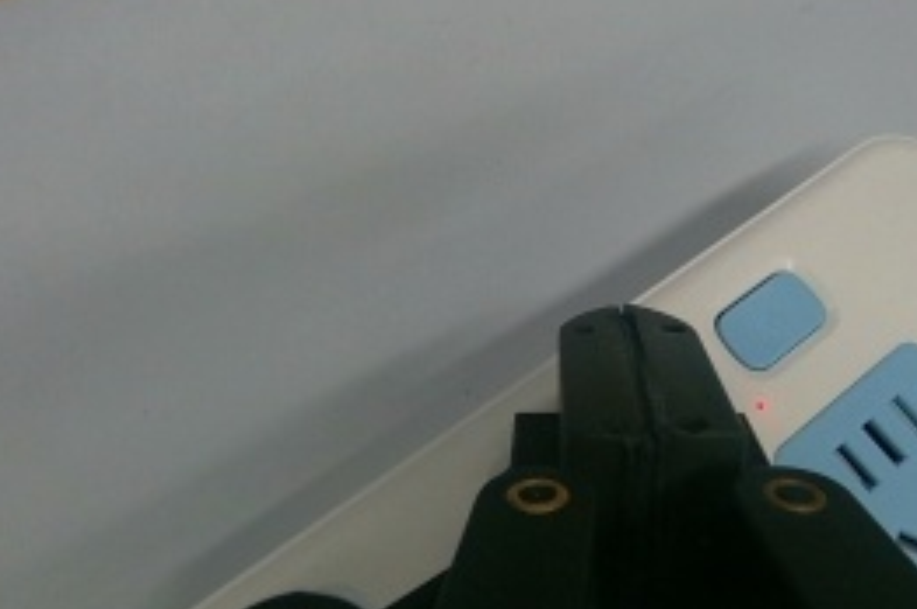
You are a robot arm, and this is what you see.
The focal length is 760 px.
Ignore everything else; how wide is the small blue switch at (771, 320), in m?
Around 0.011 m.
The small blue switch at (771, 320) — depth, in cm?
Around 12.1 cm.
